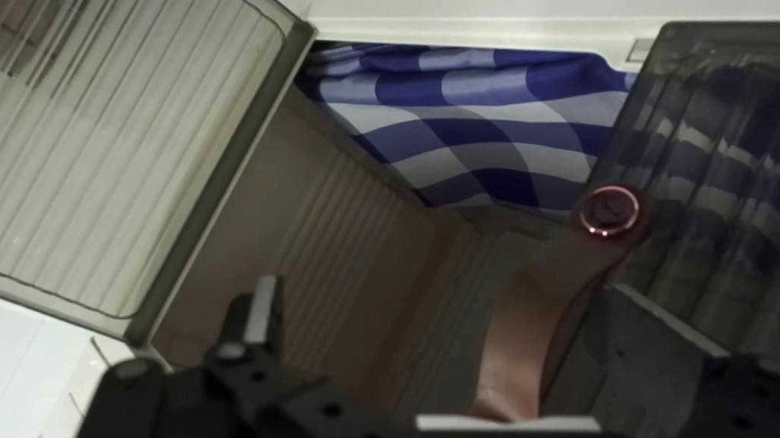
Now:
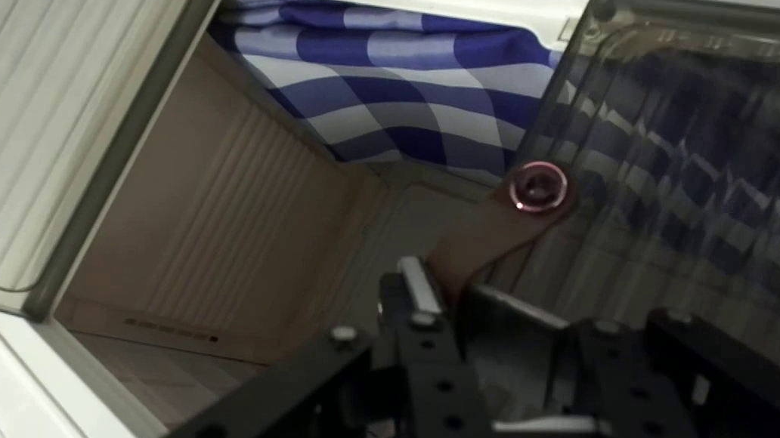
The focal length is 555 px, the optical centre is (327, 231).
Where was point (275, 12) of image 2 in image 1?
[356, 62]
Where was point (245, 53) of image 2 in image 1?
[329, 101]
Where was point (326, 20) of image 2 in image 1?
[403, 64]
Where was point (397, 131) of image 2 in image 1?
[484, 173]
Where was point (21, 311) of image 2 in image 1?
[123, 337]
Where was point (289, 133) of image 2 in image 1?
[376, 179]
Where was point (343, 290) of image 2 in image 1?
[435, 338]
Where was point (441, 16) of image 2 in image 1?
[511, 50]
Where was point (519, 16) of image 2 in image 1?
[586, 42]
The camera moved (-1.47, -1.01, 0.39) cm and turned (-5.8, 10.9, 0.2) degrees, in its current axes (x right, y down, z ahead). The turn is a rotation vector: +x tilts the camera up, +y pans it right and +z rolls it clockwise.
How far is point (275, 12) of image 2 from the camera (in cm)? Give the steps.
In image 1: (356, 62)
Lens distortion: small
Without the rotation = (356, 62) rotated by (5.8, -10.9, -0.2) degrees = (248, -3)
Disparity in x = 248 - 275 = -27 px
Pixels from centre = 248 - 327 = -79 px
Depth = (focal length · move right - pixels from centre · move ahead) / disparity = (555 · (-1.47) - (-79) · 0.39) / (-27) = (-815.85 - (-30.81)) / (-27) = -785.04 / (-27) = 29.1 cm
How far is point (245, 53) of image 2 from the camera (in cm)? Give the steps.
In image 1: (329, 101)
Lens distortion: small
Without the rotation = (329, 101) rotated by (5.8, -10.9, -0.2) degrees = (220, 37)
Disparity in x = 220 - 245 = -25 px
Pixels from centre = 220 - 327 = -107 px
Depth = (focal length · move right - pixels from centre · move ahead) / disparity = (555 · (-1.47) - (-107) · 0.39) / (-25) = (-815.85 - (-41.73)) / (-25) = -774.12 / (-25) = 31.0 cm
